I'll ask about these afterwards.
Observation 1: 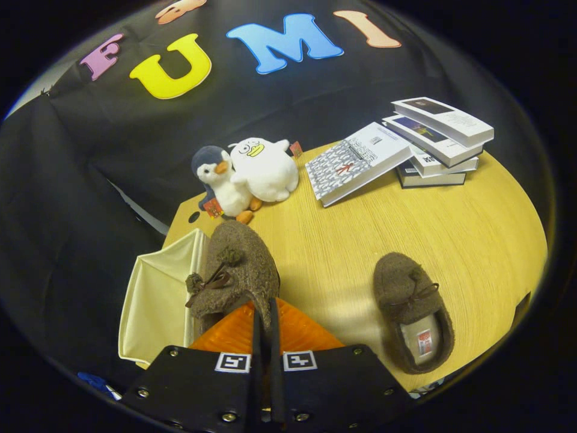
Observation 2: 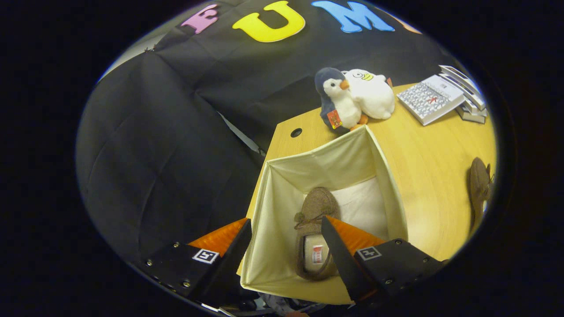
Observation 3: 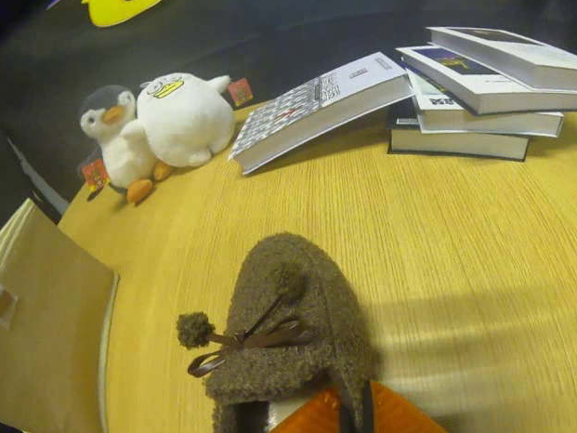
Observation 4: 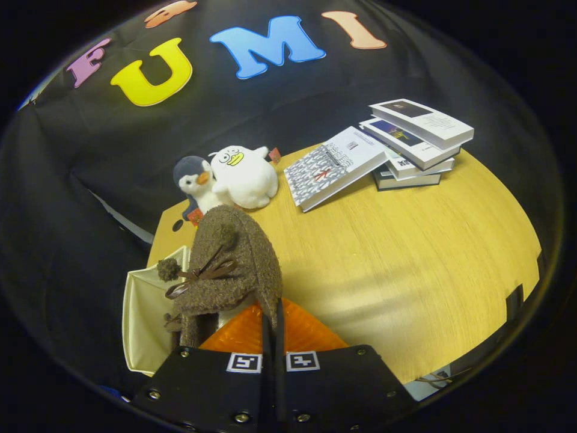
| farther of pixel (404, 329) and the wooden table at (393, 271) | wooden table at (393, 271) |
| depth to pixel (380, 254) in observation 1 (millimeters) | 324 |
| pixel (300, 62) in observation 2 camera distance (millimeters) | 510 |
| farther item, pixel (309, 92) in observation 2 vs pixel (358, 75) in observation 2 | pixel (309, 92) in observation 2 |
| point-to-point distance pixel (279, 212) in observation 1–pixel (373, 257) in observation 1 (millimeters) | 259 |
